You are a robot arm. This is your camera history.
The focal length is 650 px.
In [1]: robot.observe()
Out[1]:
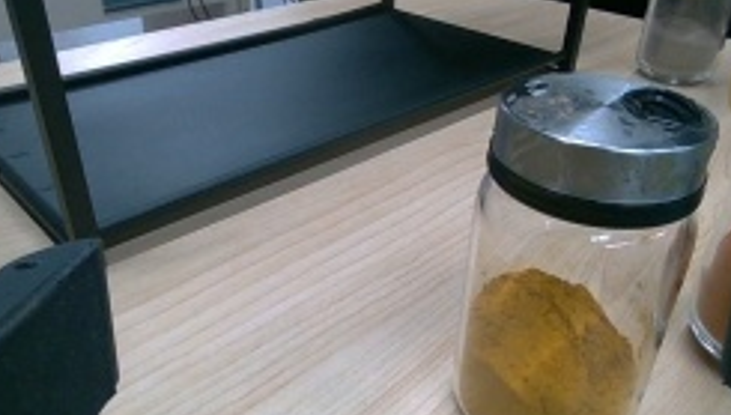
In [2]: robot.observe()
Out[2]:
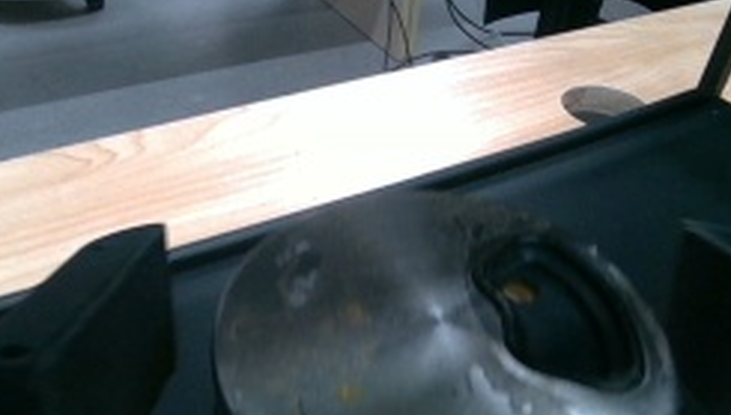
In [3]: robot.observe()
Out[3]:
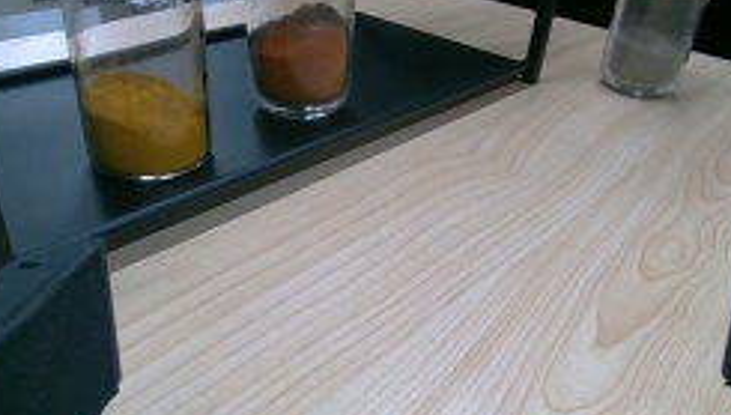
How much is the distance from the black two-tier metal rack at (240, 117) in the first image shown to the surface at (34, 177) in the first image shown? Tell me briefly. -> 13.2 centimeters or so.
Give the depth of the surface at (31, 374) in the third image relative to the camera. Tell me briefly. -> Estimated at 7.0 centimeters.
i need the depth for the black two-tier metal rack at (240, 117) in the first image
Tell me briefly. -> Roughly 42.4 centimeters.
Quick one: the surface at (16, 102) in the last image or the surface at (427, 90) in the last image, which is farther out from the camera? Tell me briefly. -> The surface at (427, 90) in the last image, it's more distant.
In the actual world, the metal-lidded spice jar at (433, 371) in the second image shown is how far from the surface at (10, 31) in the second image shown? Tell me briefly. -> roughly 208.4 centimeters
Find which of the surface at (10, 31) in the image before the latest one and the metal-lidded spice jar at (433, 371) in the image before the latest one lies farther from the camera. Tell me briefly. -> The more distant is the surface at (10, 31) in the image before the latest one.
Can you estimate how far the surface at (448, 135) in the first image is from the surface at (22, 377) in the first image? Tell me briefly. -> Around 38.5 centimeters.
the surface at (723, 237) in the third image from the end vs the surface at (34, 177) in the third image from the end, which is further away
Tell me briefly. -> The surface at (34, 177) in the third image from the end, by depth.
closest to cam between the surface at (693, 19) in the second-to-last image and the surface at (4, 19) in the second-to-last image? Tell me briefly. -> The surface at (693, 19) in the second-to-last image, it seems.
